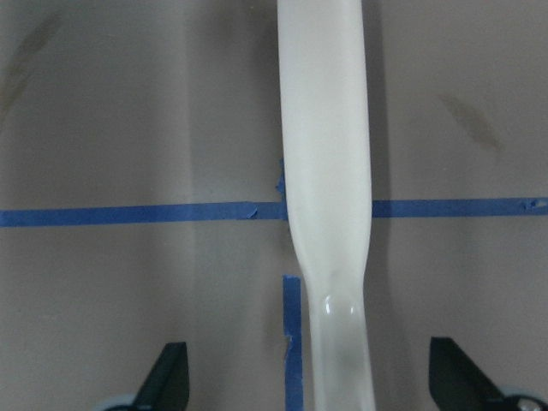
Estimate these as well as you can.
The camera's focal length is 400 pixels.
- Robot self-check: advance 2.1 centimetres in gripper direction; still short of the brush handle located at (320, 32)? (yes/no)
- yes
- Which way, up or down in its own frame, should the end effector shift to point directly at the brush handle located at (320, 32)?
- up
